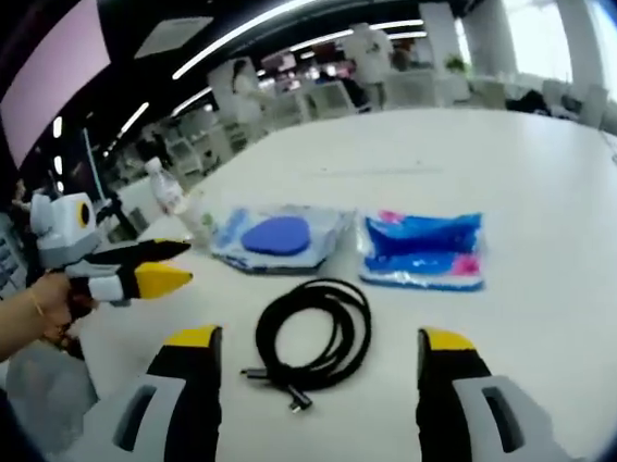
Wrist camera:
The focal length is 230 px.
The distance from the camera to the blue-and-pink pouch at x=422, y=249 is 22.1 centimetres.
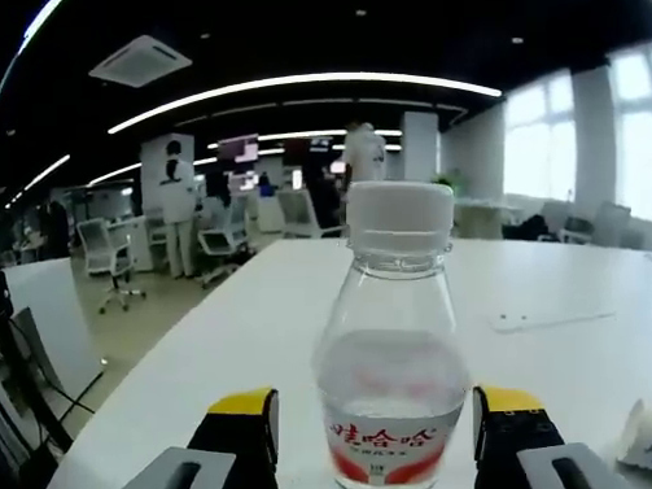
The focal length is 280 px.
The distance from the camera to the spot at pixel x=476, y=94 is 403.2 centimetres.
